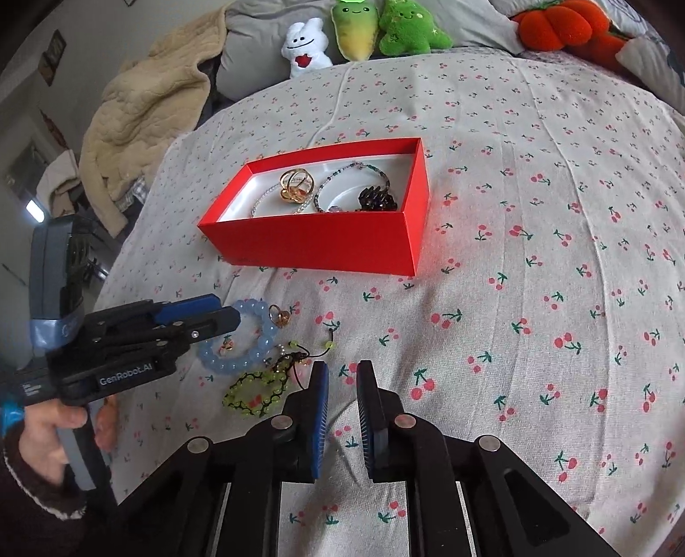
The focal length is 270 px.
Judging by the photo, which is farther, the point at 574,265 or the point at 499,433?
the point at 574,265

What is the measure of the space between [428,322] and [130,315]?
22.1cm

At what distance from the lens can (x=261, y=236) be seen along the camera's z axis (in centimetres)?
19.8

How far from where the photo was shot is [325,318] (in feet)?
0.610

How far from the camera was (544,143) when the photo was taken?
0.689 feet

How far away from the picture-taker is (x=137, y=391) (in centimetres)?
20.2

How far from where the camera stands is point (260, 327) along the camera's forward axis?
20.4 cm

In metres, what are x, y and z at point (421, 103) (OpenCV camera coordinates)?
(0.102, -0.232, 0.298)

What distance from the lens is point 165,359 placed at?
0.121 meters

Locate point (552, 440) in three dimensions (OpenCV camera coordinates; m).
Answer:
(0.109, 0.080, 0.091)

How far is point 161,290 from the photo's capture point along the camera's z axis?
278 millimetres

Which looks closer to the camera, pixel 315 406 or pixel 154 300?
pixel 315 406

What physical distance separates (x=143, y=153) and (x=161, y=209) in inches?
22.90

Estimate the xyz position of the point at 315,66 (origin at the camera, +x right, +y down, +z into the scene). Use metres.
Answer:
(-0.063, -0.511, 0.512)

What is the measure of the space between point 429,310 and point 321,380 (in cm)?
9.1

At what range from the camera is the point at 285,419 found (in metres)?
0.075

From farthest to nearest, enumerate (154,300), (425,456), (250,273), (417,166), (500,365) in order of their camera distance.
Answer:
(154,300)
(250,273)
(417,166)
(500,365)
(425,456)

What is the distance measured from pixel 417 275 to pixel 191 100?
0.943 metres

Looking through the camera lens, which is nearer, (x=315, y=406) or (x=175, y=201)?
(x=315, y=406)

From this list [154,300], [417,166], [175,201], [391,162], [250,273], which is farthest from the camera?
[175,201]

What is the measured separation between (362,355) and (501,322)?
8.7 centimetres

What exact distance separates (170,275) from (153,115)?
34.07 inches

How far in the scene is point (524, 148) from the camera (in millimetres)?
207
